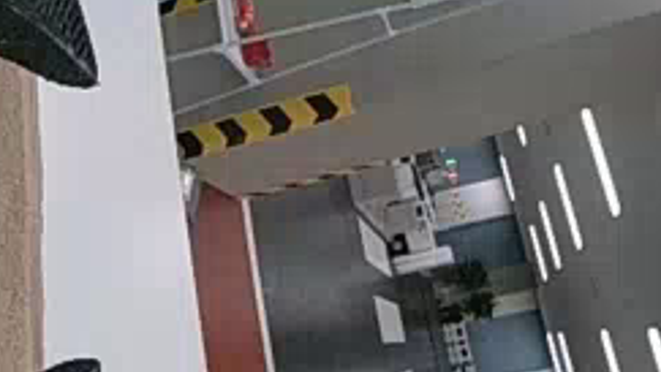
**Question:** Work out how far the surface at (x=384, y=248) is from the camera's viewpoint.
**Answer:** Roughly 28.8ft from the viewpoint.

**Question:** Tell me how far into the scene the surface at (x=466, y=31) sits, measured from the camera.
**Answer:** Close to 7.2ft.

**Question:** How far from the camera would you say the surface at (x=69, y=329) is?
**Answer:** About 1.3ft.

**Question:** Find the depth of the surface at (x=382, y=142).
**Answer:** About 8.9ft from the camera.

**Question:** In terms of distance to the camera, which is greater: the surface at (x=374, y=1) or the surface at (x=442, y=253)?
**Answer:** That would be the surface at (x=442, y=253).

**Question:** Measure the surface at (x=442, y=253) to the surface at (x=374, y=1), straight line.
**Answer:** They're about 24.3ft apart.

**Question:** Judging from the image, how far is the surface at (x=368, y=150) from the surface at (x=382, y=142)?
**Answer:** 0.3ft

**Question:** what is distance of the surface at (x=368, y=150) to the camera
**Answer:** I'd estimate 9.1ft.

